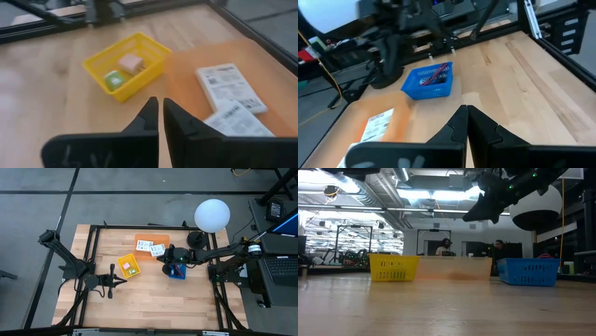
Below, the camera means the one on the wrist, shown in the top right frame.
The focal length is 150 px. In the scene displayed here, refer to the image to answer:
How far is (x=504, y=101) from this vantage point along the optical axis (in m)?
0.374

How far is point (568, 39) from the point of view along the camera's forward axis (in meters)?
0.638

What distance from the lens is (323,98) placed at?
2940 mm

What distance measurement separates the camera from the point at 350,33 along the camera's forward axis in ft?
1.723

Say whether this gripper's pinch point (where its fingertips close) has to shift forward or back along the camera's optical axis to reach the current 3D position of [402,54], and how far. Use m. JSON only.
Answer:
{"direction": "forward", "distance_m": 0.197}

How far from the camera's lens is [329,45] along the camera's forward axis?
6.957 ft

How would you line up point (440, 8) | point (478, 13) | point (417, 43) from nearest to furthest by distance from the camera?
point (417, 43), point (478, 13), point (440, 8)

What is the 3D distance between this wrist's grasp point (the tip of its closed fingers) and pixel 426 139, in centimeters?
27.7

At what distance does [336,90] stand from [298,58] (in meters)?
1.037

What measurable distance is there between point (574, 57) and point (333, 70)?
4.568m

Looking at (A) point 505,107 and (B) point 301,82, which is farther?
(B) point 301,82

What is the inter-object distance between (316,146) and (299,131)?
269.3 centimetres

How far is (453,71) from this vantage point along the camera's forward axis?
1.814 feet

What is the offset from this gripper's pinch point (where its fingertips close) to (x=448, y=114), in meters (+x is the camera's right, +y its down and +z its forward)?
(-0.011, 0.057, 0.288)

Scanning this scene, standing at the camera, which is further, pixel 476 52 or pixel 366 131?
pixel 476 52

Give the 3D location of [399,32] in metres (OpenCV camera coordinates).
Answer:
(-0.094, -0.102, 0.291)

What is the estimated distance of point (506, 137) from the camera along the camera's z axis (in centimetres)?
6.1

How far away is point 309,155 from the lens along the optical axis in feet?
1.346

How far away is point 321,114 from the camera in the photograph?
2470 mm

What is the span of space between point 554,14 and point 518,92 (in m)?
0.452

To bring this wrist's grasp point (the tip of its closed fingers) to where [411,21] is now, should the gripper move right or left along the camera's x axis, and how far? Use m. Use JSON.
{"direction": "left", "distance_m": 0.078}

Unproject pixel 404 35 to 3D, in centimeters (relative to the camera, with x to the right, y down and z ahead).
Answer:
(-8.6, -9.7, 29.5)

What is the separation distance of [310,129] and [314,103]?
2.986ft

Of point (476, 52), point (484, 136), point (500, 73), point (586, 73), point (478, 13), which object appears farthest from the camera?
point (478, 13)

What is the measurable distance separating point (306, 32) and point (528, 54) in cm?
271.1

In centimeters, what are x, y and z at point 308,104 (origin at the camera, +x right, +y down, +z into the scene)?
(-273.8, 37.5, 292.7)
